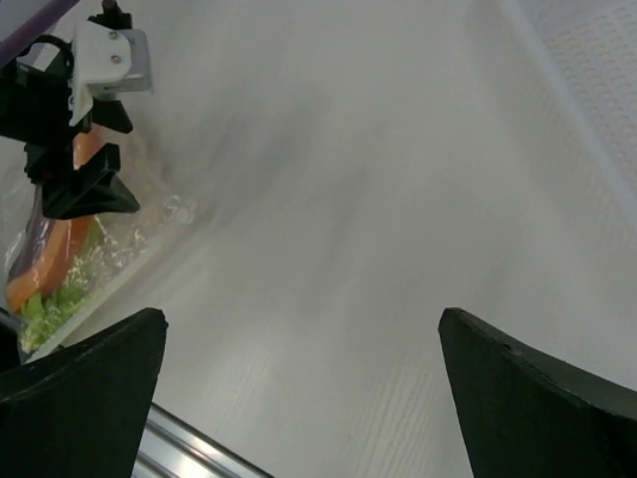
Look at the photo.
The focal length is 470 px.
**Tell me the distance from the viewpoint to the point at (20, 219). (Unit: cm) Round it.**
~62 centimetres

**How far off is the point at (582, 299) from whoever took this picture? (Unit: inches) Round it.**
~14 inches

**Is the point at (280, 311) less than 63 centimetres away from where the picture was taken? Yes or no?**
Yes

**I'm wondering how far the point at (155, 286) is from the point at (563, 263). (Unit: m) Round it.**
~0.40 metres

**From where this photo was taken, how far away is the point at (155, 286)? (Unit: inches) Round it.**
~20 inches

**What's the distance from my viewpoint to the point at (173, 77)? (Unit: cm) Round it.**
~61 centimetres

